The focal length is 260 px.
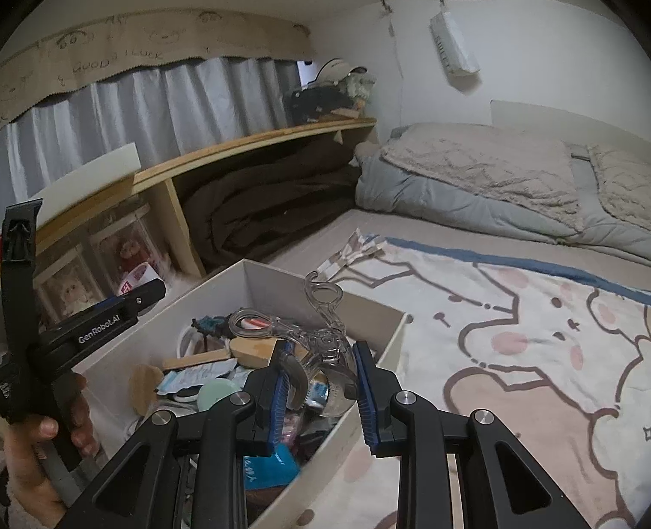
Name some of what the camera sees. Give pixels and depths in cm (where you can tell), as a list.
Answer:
- cartoon-print blanket (512, 329): 33.3 cm
- grey duvet (470, 188): 68.1 cm
- clear plastic eyelash curler (315, 342)

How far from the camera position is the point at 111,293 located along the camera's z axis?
0.469 m

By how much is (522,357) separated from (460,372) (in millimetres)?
105

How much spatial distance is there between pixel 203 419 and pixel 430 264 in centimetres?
51.6

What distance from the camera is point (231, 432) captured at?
0.194 ft

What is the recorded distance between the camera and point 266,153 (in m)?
0.712

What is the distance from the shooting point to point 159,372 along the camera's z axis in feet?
0.835

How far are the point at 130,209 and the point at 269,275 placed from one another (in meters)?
0.378

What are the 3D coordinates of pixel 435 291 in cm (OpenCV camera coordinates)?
(20.2, 4.8, 45.4)

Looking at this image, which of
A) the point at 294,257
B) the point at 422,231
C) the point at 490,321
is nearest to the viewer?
the point at 490,321

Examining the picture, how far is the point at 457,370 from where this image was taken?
303 millimetres

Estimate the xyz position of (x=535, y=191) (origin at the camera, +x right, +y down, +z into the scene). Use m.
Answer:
(0.612, -0.225, 0.575)

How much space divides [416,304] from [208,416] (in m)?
0.421

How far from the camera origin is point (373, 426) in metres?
0.068

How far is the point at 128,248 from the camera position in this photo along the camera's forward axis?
0.516m

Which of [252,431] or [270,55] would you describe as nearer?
[252,431]

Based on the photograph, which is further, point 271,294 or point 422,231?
point 422,231

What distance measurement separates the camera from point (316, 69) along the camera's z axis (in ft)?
3.705
